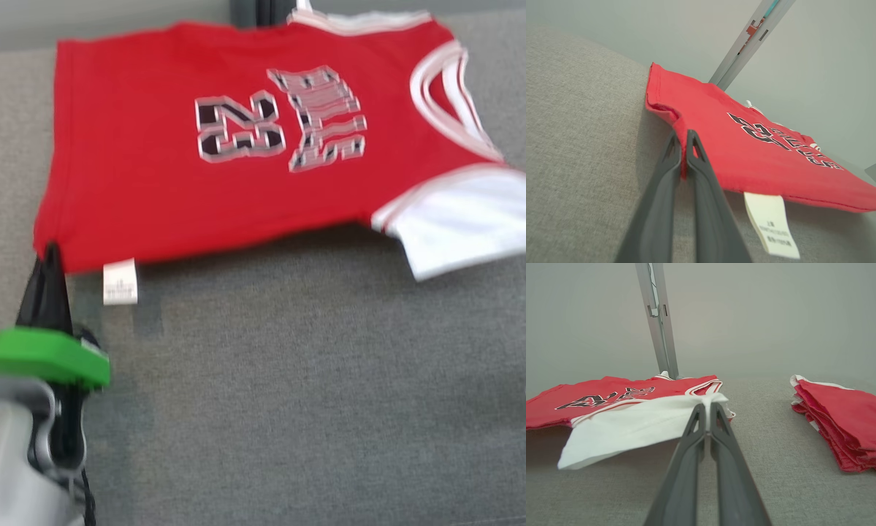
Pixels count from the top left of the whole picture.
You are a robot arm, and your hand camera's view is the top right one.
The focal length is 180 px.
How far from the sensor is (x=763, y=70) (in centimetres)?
63.6

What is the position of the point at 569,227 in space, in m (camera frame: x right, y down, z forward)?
(-0.084, 0.063, 0.104)

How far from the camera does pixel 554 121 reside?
0.142 m

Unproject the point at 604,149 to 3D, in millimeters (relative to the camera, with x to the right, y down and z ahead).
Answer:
(-86, 16, 151)

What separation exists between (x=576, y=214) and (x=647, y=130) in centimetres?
10.2

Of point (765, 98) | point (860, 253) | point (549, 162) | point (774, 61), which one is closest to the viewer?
point (549, 162)

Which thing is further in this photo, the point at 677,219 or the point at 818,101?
the point at 818,101

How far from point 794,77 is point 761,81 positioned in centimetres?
11.0

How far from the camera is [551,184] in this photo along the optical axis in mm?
112

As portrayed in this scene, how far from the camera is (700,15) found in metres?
0.505

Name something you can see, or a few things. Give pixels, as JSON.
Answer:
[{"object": "white care label", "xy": [770, 225]}]

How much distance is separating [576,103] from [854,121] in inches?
39.57

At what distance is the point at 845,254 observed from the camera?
236mm

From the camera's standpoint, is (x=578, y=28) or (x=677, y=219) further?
(x=578, y=28)

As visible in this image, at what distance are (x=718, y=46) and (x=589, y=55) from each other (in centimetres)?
43.0

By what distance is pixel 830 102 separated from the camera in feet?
2.426

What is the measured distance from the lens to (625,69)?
260 mm

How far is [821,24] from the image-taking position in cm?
54.9
